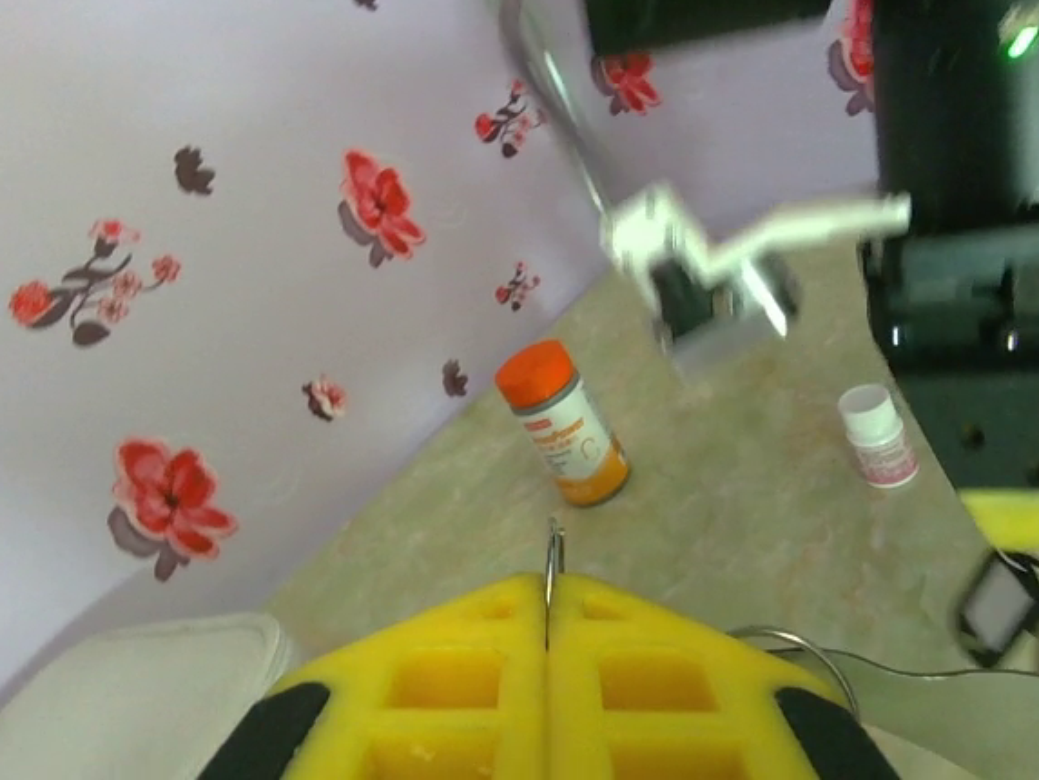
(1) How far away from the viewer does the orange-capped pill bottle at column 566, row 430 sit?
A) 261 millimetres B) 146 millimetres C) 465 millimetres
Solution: C)
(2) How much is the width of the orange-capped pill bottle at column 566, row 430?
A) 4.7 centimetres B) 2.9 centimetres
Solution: A)
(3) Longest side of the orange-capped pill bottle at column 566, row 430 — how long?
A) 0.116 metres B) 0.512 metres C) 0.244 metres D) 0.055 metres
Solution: A)
